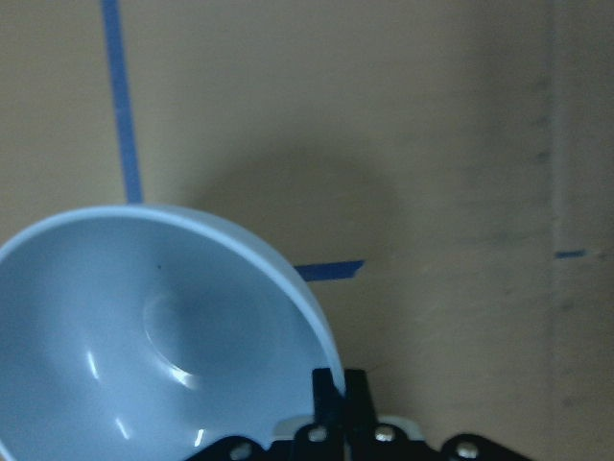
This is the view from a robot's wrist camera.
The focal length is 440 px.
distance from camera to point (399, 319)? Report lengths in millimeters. 250 millimetres.
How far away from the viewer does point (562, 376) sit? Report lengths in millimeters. 250 millimetres.
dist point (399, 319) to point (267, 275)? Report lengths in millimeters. 99 millimetres.
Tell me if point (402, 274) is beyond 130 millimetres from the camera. Yes.
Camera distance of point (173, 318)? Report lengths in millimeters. 203 millimetres.
